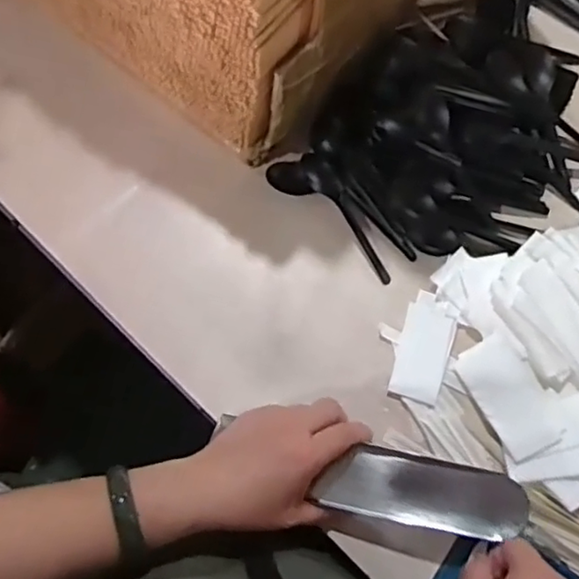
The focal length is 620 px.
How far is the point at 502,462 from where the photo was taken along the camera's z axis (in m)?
0.507

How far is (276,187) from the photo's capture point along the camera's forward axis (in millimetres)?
591

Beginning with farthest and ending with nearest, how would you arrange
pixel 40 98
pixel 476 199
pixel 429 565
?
pixel 40 98
pixel 476 199
pixel 429 565

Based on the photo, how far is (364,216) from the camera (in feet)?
1.910

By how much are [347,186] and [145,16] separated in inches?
9.08

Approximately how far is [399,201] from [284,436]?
0.236m

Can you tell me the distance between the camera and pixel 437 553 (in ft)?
1.637

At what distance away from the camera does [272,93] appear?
0.502 meters

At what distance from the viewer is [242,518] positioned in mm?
455

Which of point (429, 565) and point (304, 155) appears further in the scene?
point (304, 155)

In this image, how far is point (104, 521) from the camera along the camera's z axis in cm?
43.6

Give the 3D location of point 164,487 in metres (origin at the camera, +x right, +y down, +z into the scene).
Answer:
(-0.090, 0.144, 0.448)

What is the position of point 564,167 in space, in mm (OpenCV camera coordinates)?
(264, -117, 594)

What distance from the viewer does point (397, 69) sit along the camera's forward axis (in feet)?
1.840

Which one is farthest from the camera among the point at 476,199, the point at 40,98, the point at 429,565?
the point at 40,98

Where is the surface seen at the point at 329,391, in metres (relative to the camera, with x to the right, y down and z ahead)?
(0.035, 0.089, 0.539)

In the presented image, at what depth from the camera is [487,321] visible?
536mm

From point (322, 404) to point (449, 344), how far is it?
0.138 m

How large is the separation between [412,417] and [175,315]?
0.233 metres

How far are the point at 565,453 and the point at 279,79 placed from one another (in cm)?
37.4

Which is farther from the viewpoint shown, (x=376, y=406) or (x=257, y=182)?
(x=257, y=182)

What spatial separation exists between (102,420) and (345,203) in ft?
2.141

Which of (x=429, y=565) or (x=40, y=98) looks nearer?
(x=429, y=565)
